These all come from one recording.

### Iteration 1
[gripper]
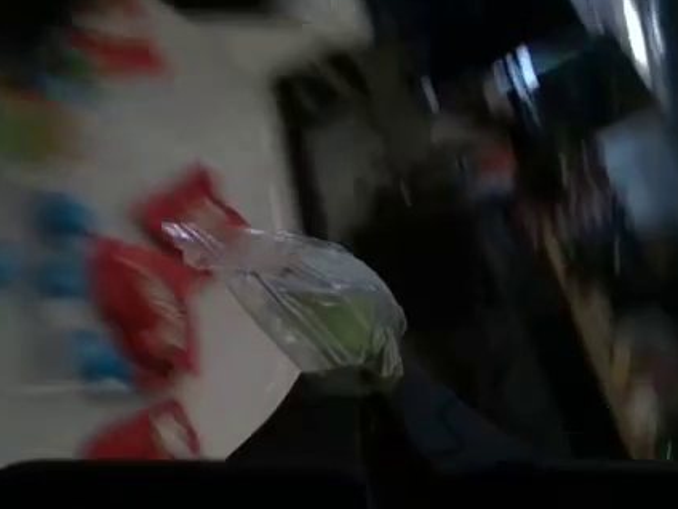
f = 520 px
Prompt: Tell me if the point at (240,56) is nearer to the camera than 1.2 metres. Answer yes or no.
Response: yes

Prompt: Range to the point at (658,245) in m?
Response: 2.46

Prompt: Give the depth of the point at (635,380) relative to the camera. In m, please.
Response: 2.23


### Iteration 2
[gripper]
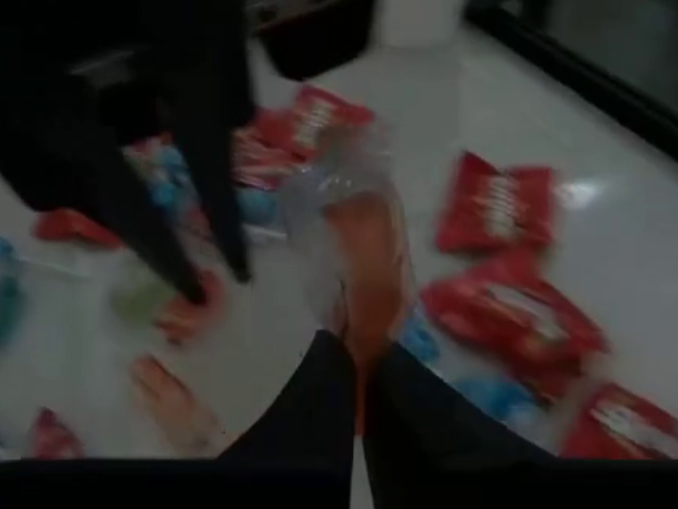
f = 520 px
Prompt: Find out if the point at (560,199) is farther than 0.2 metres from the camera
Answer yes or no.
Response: yes

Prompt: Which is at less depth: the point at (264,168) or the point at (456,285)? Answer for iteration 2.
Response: point at (456,285)


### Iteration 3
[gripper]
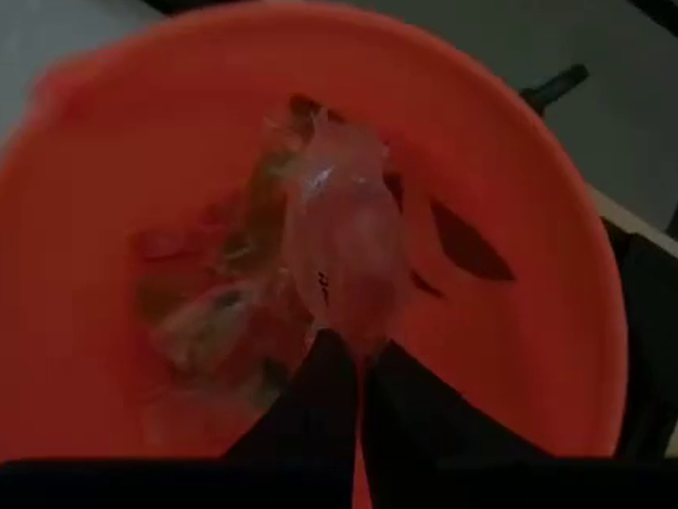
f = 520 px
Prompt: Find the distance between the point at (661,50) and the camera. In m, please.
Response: 1.32


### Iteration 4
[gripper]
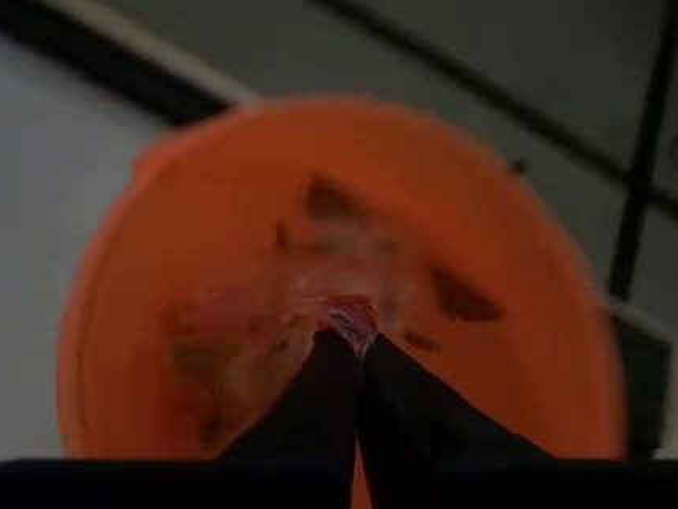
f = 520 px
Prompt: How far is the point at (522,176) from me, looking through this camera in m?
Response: 1.44

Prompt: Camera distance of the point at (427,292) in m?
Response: 0.20

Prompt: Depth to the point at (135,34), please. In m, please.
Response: 0.26

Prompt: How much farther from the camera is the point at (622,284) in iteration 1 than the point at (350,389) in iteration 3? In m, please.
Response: 2.39


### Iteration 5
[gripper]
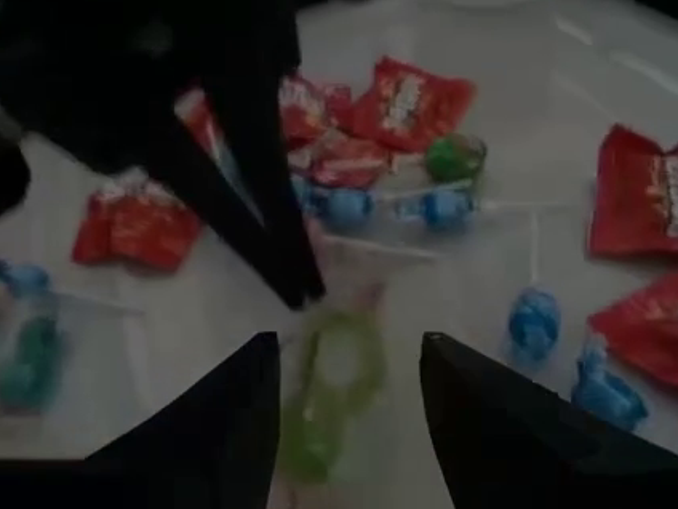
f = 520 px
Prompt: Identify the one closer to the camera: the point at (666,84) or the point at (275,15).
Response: point at (275,15)

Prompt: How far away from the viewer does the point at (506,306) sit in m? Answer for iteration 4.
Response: 0.18

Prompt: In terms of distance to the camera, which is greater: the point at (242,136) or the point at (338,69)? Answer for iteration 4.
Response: point at (338,69)

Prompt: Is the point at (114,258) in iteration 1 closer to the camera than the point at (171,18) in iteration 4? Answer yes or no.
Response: yes

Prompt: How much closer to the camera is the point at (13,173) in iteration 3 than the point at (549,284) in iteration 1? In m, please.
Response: 2.30

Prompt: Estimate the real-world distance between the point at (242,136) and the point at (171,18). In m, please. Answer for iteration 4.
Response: 1.28

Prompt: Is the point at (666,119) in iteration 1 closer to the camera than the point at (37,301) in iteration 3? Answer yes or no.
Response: no

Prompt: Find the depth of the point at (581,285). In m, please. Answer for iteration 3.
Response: 0.14

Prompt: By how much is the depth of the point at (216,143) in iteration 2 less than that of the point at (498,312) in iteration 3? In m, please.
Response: 0.04

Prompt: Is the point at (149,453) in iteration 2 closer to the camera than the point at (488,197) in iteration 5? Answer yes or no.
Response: yes

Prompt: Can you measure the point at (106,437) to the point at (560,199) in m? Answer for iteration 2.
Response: 0.31

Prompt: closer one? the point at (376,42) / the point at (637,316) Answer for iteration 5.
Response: point at (637,316)

